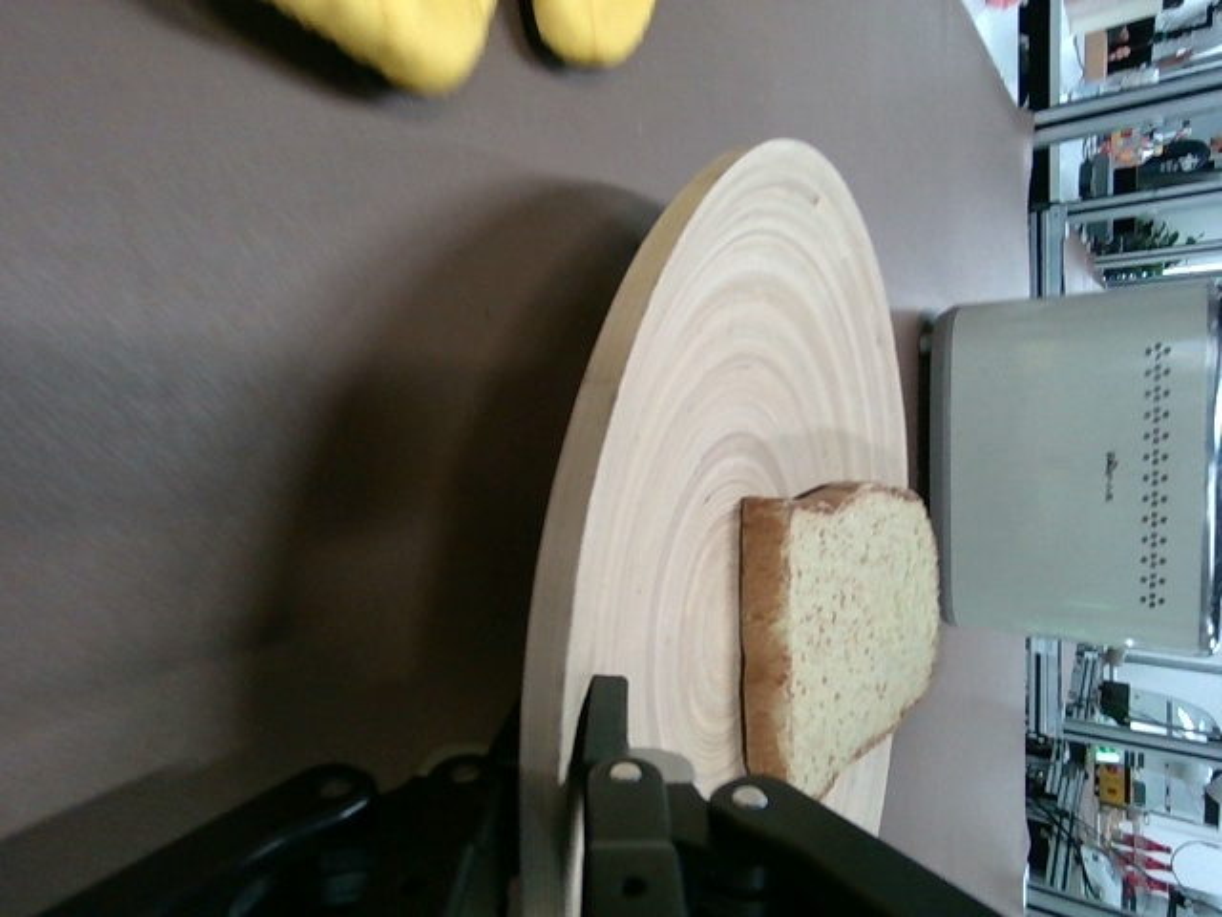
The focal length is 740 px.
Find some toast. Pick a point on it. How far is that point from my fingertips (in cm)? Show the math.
Where the fingertips would meet: pixel (570, 746), depth ≈ 16.4 cm
Toast: pixel (850, 631), depth ≈ 28.9 cm
Ahead = object depth - fingertip depth = 28.9 - 16.4 = 12.5 cm
Right of the fingertips ≈ 10.2 cm
Down from the fingertips ≈ 0.2 cm
Distance = √(ahead² + right² + down²) = √(12.5² + 10.2² + 0.2²) = 16.1 cm
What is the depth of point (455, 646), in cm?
17.5
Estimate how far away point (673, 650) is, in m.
0.220
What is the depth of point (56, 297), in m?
0.109
